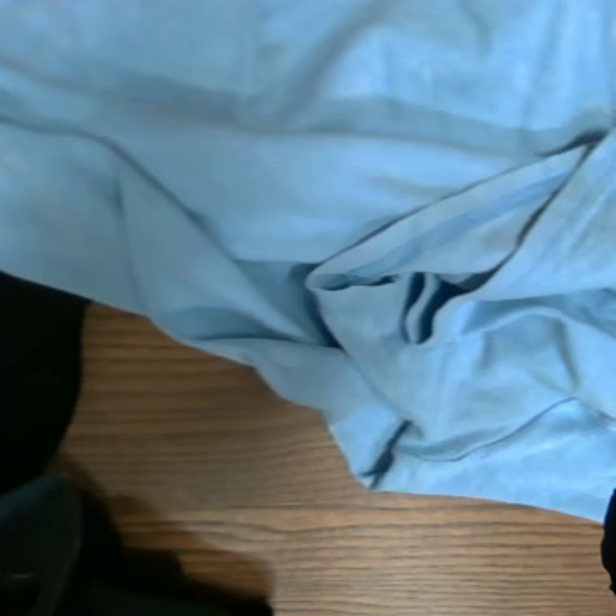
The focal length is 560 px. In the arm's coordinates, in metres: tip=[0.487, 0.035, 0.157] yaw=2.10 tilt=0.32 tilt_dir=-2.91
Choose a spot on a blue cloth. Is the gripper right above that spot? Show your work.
Blue cloth: pixel (491, 211)
Going straight down, the gripper lands at: (308, 329)
Error right in the picture ≈ 0.081 m
Error up in the picture ≈ 0.055 m
Picture right, in the arm's axes = (cos(yaw), sin(yaw)) = (cos(2.10), sin(2.10)) = (-0.505, 0.863)
Picture up, in the arm's axes = (-sin(yaw), cos(yaw)) = (-0.863, -0.505)
Move = error right × picture right + error up × picture up = 0.081 × (-0.505, 0.863) + 0.055 × (-0.863, -0.505) = (-0.088, 0.042) m
Goal = tip + move = (0.487, 0.035) + (-0.088, 0.042) = (0.399, 0.077) m
Distance to move = √((-0.088)² + 0.042²) = 0.098 m
Lined up (within 0.02 m)? 0.098 ≥ 0.02, so no
